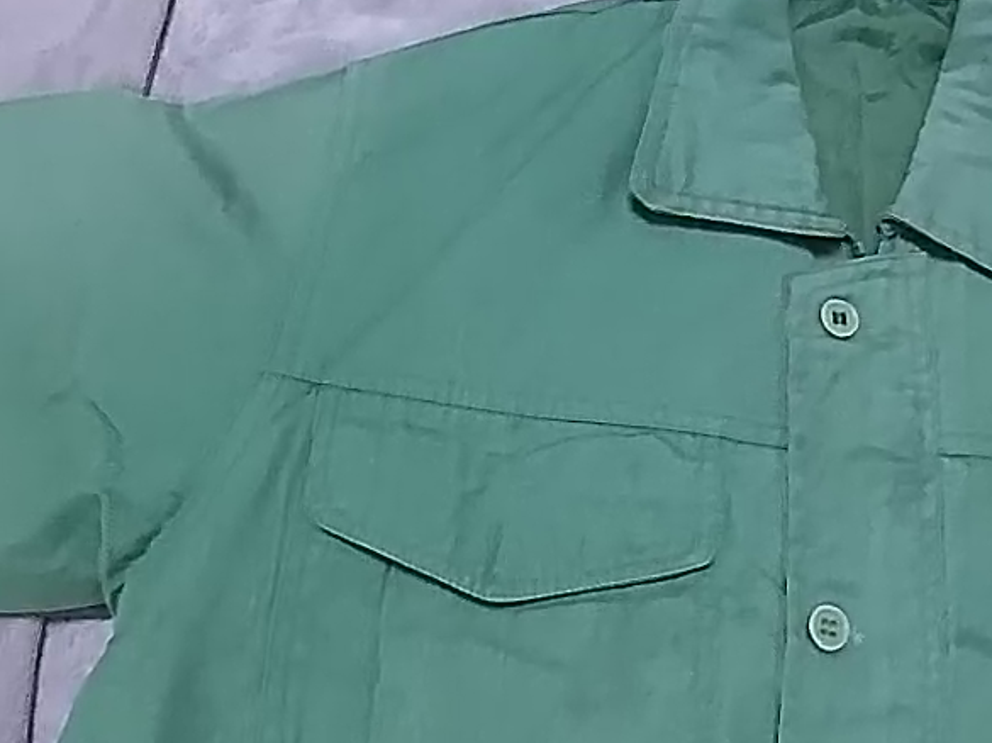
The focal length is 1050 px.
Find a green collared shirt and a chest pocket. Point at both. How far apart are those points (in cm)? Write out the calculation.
Green collared shirt: at (607, 455), depth ≈ 34.0 cm
Chest pocket: at (494, 616), depth ≈ 32.3 cm
Gap across the image ≈ 6.3 cm
Depth gap = 34.0 - 32.3 = 1.7 cm
Straight-line distance = sqrt(gap across the image^2 + depth gap^2) = sqrt(6.3^2 + 1.7^2) = 6.5 cm
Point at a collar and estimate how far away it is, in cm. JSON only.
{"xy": [730, 150], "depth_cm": 36.7}
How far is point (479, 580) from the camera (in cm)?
32.6
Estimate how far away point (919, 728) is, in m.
0.301
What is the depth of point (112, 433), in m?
0.341
